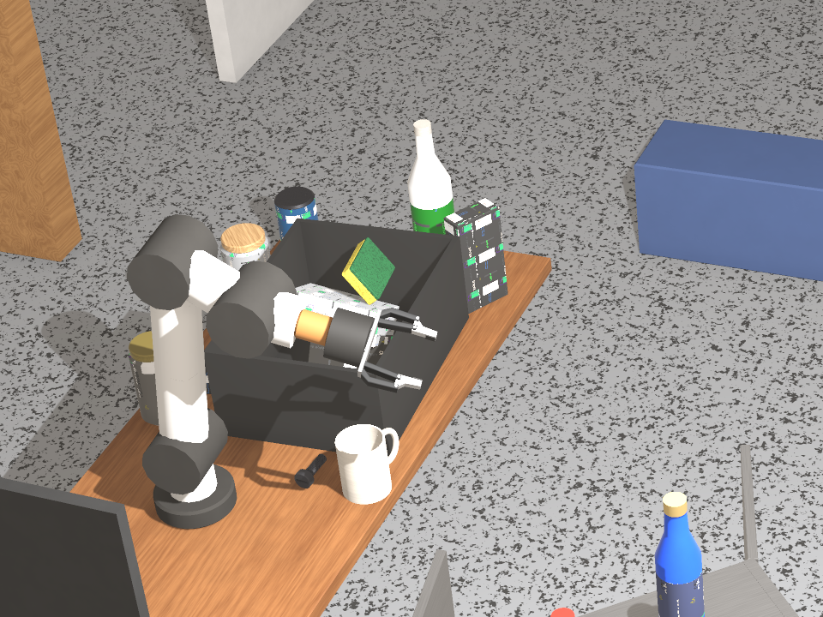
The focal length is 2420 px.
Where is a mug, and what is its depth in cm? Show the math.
Pixel: (365, 463)
Edges: (366, 424), (366, 503)
Apparent size = 503 − 424 = 79 px
True size ≈ 12.4 cm
Depth = focal length × true size ÷ apparent size = 2420 × 12.4 ÷ 79 = 379.8 cm
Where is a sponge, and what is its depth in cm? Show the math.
Pixel: (368, 271)
Edges: (352, 253), (384, 288)
Apparent size = √((384 − 352)² + (288 − 253)²) = 47 px
True size ≈ 7.9 cm
Depth = focal length × true size ÷ apparent size = 2420 × 7.9 ÷ 47 = 406.8 cm
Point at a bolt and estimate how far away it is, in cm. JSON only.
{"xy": [308, 474], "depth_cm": 383.3}
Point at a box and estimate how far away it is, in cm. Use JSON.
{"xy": [480, 252], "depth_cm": 414.6}
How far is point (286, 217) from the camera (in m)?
4.35
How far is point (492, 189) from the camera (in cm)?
569.5
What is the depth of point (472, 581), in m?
4.57
